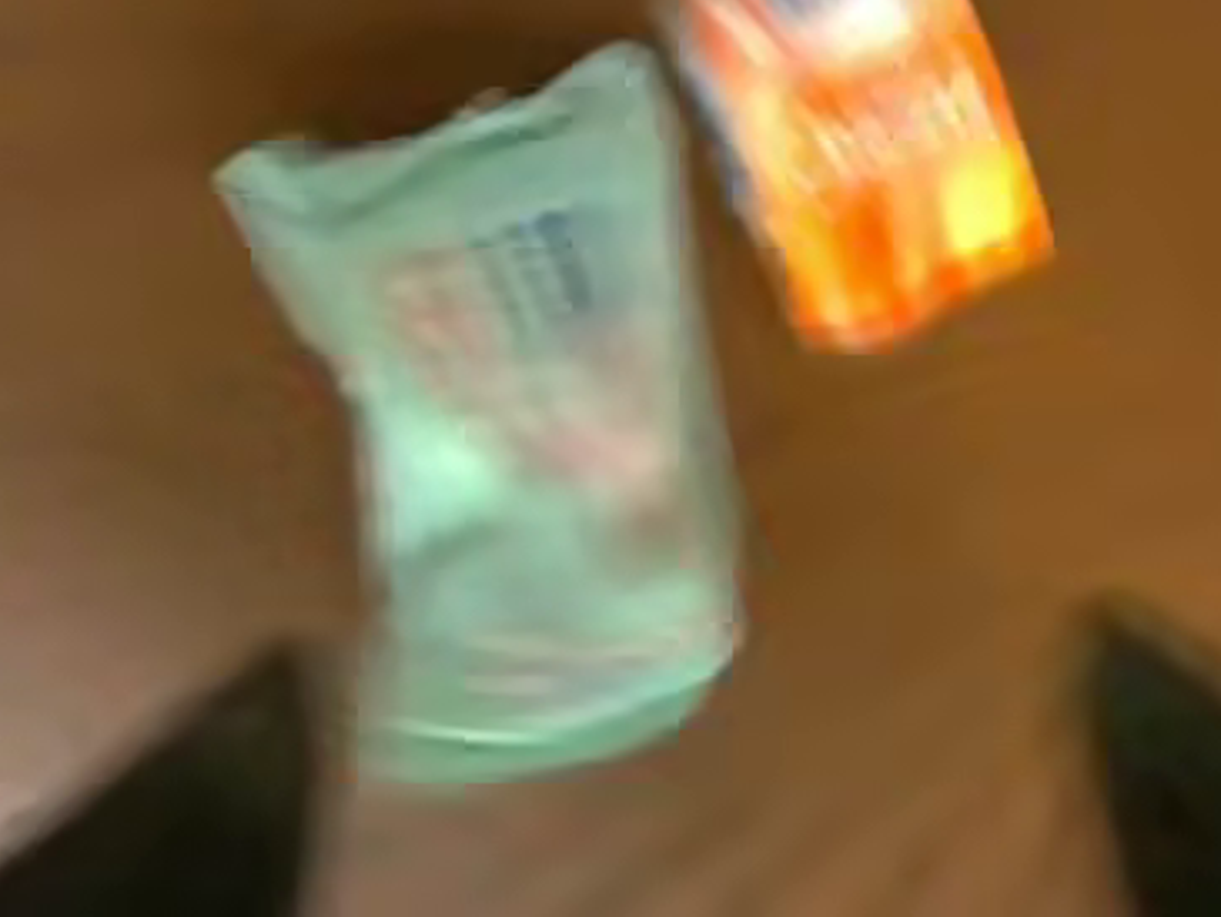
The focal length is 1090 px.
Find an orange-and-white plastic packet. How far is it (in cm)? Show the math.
Location: (817, 15)
Opposite edges: (727, 168), (991, 62)
Span in the image = √((991 - 727)² + (168 - 62)²) = 284 px
True span ≈ 5.6 cm
Distance = focal length × true span / span in the image = 1090 × 5.6 / 284 = 21.5 cm
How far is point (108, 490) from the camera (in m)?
0.182
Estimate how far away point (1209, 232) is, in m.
0.269
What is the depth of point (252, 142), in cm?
19.0
